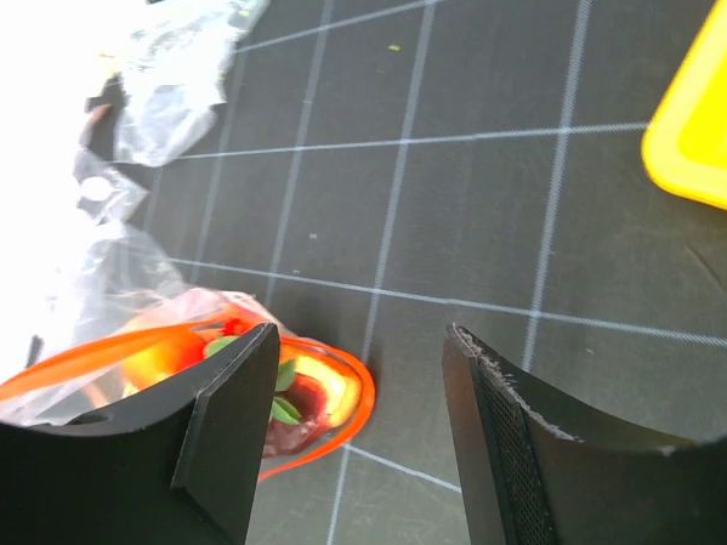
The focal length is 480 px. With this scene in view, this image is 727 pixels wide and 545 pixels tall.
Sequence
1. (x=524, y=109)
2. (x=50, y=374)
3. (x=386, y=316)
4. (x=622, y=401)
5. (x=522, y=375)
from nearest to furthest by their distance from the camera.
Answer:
1. (x=522, y=375)
2. (x=50, y=374)
3. (x=622, y=401)
4. (x=524, y=109)
5. (x=386, y=316)

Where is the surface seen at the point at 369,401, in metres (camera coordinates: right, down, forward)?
(0.004, 0.084, 0.308)

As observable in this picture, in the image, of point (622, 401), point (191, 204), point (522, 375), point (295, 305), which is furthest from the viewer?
point (191, 204)

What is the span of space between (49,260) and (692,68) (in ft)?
1.886

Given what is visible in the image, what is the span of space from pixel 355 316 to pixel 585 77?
20.6 cm

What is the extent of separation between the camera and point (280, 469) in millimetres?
303

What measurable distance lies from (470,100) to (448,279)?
0.120 m

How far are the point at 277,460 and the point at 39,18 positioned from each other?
27.16 inches

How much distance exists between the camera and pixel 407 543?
0.285 m

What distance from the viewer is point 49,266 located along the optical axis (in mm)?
512

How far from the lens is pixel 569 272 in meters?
0.259

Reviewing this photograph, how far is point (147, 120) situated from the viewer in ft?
1.682

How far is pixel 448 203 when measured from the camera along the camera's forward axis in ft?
1.013

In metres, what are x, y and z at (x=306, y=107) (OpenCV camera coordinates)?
(-0.048, -0.139, 0.401)

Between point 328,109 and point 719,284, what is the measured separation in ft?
0.954

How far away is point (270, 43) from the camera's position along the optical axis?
17.46 inches

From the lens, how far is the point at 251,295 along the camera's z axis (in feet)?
1.308

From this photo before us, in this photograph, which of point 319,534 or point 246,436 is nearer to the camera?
point 246,436

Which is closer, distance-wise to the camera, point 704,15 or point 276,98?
point 704,15

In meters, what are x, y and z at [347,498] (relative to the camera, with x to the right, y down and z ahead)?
(-0.011, 0.151, 0.314)

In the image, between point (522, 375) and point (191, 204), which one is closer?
point (522, 375)

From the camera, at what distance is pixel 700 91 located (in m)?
0.184

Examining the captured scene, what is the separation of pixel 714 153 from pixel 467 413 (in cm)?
20.2
